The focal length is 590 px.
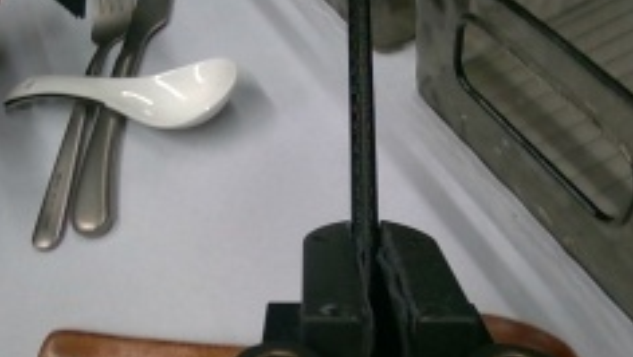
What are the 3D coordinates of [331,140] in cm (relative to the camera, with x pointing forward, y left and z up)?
(25.8, -0.6, 1.6)

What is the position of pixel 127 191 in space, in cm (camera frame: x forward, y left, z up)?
(25.9, 8.4, -0.6)

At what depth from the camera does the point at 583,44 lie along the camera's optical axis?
270mm

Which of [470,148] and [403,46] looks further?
[403,46]

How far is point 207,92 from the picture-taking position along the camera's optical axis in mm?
268

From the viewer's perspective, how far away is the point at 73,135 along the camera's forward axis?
28.0cm

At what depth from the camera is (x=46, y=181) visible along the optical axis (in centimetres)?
27.0

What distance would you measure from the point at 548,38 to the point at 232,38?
0.187 m

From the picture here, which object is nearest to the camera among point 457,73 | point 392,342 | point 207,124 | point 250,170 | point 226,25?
point 392,342

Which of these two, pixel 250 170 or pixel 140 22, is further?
pixel 140 22

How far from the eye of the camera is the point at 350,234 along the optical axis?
95mm

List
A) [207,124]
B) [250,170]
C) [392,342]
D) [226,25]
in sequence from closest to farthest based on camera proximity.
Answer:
[392,342] → [250,170] → [207,124] → [226,25]

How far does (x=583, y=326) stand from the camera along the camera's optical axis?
0.623 ft

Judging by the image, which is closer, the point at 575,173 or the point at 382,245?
the point at 382,245

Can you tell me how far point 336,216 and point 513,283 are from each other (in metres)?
0.071

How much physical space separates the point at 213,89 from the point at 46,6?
0.536ft

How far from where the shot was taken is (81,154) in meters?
0.274

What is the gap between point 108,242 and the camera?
24.2 cm

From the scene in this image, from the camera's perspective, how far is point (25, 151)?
0.285m

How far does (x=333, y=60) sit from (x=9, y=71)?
184mm

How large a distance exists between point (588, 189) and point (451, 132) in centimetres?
5.9

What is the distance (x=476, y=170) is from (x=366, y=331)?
6.93 inches

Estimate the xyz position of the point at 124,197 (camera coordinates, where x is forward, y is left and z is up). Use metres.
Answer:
(0.257, 0.085, -0.008)
